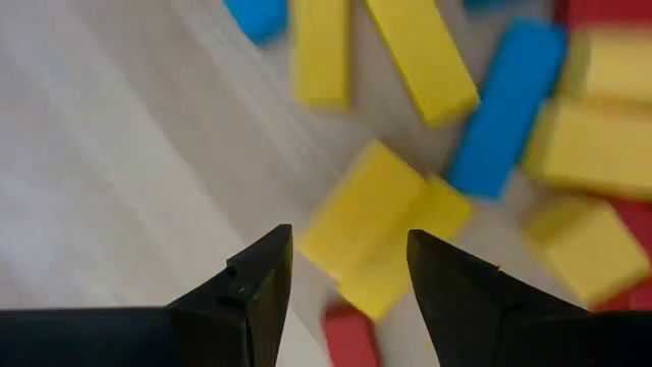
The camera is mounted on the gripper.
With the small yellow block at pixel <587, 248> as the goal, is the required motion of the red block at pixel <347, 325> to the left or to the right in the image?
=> right
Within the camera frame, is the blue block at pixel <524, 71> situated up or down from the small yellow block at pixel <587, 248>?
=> up
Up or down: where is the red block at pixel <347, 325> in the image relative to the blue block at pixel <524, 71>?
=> down
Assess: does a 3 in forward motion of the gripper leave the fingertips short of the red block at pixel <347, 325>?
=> Nope.
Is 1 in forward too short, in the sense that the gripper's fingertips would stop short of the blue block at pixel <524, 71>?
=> Yep.
